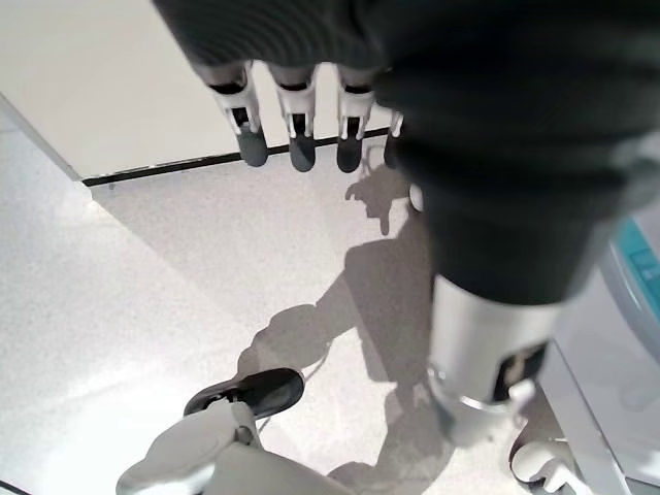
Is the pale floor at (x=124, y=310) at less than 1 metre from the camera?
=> Yes
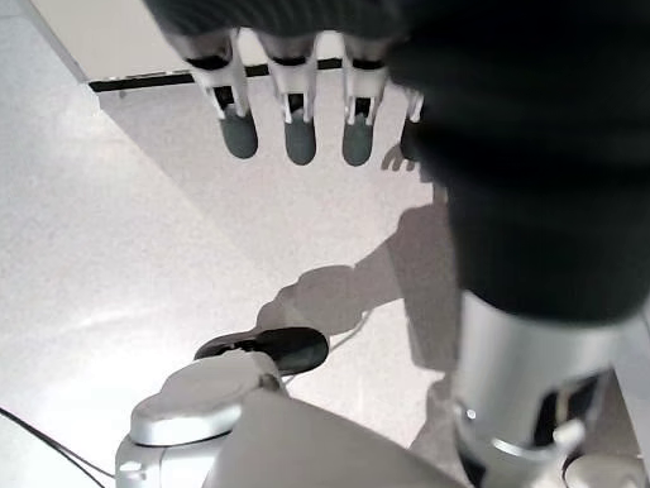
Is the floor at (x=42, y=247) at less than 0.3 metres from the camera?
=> No
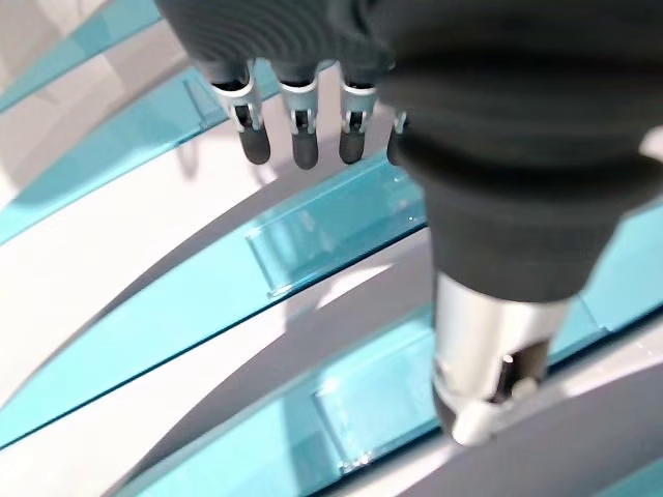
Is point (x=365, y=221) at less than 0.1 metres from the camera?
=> No
